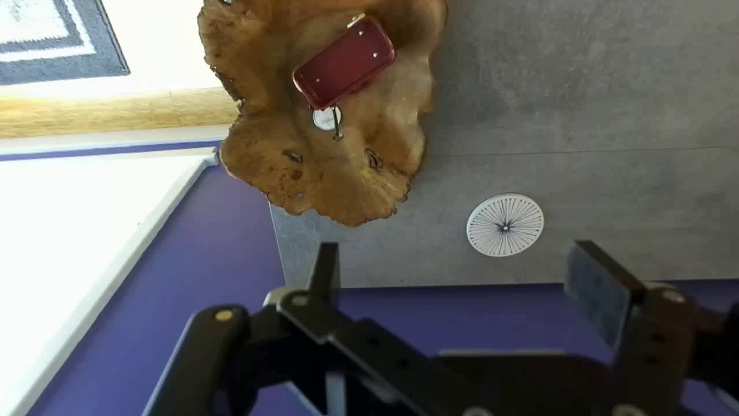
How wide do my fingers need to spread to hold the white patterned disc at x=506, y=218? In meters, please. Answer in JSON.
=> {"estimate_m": 0.105}
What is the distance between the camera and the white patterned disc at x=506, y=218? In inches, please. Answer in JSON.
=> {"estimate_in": 22.8}
